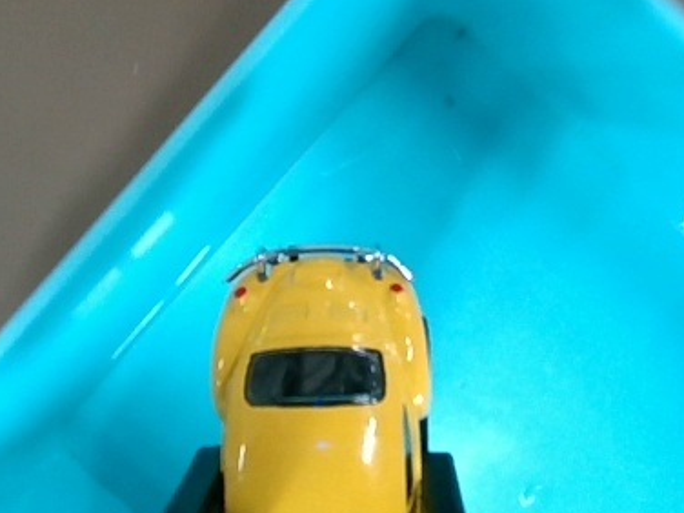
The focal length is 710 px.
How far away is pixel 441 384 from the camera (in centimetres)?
26.3

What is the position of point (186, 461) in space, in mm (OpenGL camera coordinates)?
(-59, -78, -273)

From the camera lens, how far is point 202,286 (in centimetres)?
26.6

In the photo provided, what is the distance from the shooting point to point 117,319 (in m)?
0.234

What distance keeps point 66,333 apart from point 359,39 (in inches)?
4.76

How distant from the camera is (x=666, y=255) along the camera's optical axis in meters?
0.252

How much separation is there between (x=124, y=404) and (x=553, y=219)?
0.176m

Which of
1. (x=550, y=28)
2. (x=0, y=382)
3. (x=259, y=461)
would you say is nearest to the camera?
(x=259, y=461)

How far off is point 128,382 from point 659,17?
8.60 inches

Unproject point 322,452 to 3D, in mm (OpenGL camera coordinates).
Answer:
(-4, -37, -135)

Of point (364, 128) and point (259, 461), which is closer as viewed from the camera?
point (259, 461)

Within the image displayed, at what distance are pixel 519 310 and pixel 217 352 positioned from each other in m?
0.143

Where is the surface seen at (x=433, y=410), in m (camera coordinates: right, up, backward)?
(0.035, -0.057, -0.264)

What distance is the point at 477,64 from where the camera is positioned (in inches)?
9.98

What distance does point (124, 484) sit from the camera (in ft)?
0.890

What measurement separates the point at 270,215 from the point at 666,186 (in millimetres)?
143

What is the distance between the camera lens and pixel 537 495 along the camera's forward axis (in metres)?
0.263

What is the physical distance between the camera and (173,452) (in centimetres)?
27.3

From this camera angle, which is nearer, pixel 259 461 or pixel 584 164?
pixel 259 461

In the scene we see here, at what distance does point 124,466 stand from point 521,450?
150mm

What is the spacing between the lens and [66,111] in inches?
10.61

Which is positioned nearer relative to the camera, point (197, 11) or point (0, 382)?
point (0, 382)

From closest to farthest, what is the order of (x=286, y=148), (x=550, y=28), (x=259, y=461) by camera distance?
1. (x=259, y=461)
2. (x=550, y=28)
3. (x=286, y=148)
